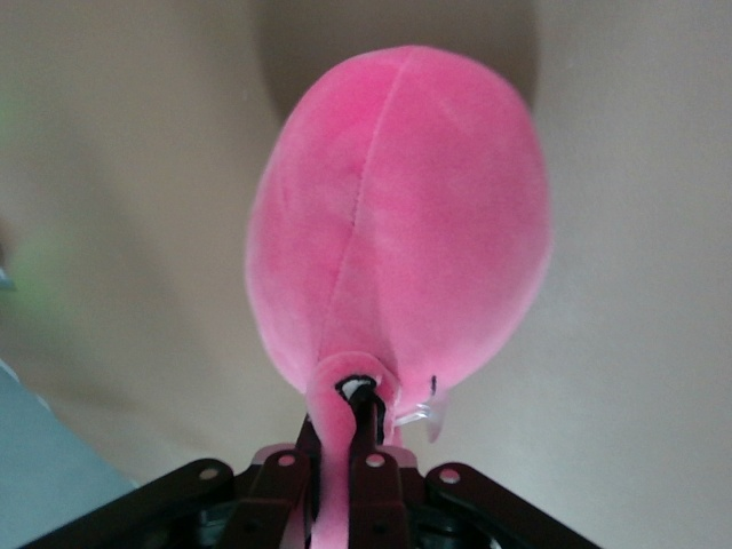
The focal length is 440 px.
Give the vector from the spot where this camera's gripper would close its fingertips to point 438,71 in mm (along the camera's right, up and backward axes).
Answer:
(37, 142, -4)

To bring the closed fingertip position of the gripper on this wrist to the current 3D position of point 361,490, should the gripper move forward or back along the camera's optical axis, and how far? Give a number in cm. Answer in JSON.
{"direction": "back", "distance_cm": 6.2}

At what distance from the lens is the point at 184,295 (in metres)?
0.43

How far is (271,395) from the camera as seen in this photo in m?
0.52

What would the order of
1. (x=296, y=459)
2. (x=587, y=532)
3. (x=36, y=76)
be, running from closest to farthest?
(x=296, y=459)
(x=36, y=76)
(x=587, y=532)

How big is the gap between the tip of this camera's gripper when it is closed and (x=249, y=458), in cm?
58.9

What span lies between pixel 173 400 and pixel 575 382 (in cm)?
51.2

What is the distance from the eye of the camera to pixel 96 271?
44.2 cm

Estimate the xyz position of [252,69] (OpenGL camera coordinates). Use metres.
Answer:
(-0.067, 0.120, -0.252)

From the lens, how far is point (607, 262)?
0.911 feet

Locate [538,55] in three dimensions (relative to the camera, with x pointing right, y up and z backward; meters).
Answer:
(0.080, 0.107, -0.209)

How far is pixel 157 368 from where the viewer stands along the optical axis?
55.5cm

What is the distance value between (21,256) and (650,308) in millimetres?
579

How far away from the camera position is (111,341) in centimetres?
54.0

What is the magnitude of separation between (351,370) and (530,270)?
0.08m

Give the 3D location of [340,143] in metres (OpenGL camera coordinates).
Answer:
(-0.010, 0.048, -0.156)

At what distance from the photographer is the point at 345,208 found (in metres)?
0.15

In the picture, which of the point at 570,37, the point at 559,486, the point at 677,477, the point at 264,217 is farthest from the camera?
the point at 559,486

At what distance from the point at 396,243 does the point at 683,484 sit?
0.45 m

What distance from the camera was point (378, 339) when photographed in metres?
0.15

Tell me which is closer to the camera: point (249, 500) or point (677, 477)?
point (249, 500)

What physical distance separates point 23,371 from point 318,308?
2.558ft

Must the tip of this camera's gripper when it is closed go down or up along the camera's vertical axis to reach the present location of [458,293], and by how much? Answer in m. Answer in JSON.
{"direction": "up", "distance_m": 0.057}

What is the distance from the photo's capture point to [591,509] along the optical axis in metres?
0.50

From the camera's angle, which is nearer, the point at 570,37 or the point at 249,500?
the point at 249,500

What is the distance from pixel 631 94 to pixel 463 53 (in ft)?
0.27

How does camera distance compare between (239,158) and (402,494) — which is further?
(239,158)
